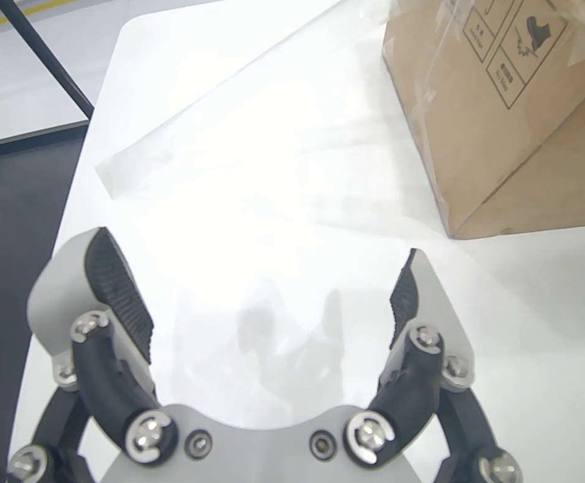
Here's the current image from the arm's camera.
Q: How far from the spot at pixel (x=288, y=437) is the box seen at (x=526, y=72)? A rough figure will do. Spell it out.
A: Nineteen centimetres
Q: How far from the spot at pixel (x=212, y=28) is the spot at pixel (x=214, y=340)? A rough figure will do. Spell it out.
A: Forty centimetres
Q: How far from the spot at pixel (x=100, y=359) is the spot at pixel (x=534, y=409)? A rough figure will do. Spell it out.
A: Twenty-five centimetres
Q: How far from the spot at pixel (x=186, y=245) is the spot at pixel (x=409, y=112)? A rough figure will do. Spell it out.
A: Twenty-four centimetres
Q: Is it the case that the spot at pixel (x=212, y=28) lies farther from the camera than the box seen at (x=526, y=72)? Yes or no?
A: Yes
